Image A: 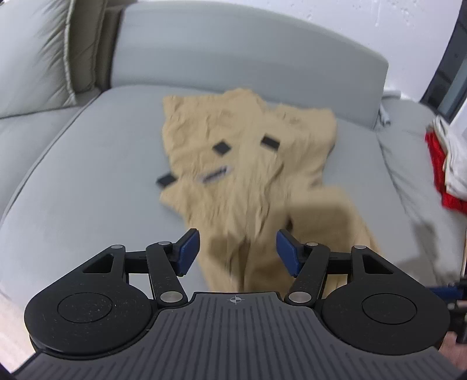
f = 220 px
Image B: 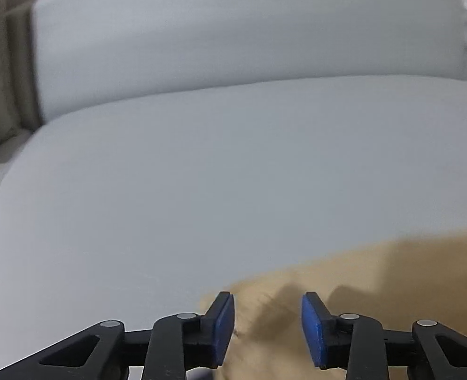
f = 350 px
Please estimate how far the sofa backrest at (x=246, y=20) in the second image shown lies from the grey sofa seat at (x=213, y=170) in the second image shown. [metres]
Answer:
0.297
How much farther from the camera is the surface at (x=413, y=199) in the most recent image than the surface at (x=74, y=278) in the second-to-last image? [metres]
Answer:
0.283
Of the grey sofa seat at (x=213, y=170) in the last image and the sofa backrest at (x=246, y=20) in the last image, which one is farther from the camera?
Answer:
sofa backrest
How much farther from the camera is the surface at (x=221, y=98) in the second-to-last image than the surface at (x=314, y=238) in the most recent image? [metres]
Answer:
0.189
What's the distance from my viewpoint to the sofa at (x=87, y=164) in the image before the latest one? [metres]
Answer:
0.315
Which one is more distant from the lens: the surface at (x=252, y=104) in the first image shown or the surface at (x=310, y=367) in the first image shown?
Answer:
surface at (x=252, y=104) in the first image shown
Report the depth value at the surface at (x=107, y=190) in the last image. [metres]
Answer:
0.434
